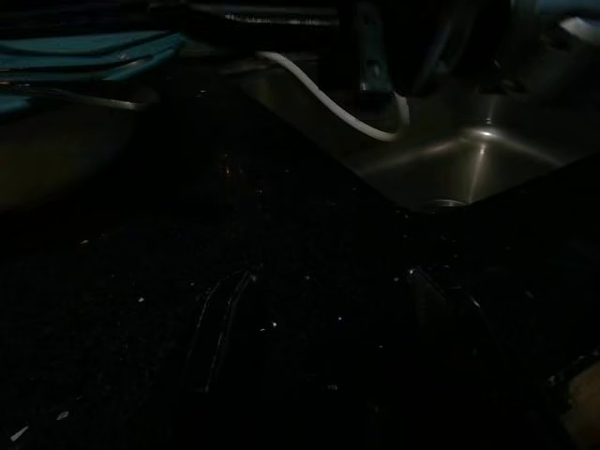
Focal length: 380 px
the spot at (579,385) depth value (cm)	11.7
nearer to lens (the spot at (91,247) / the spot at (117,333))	spot at (117,333)
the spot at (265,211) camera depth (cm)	15.5
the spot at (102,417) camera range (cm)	9.3
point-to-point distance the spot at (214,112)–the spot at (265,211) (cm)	11.4
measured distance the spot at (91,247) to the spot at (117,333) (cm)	4.6
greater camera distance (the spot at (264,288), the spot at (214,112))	spot at (214,112)
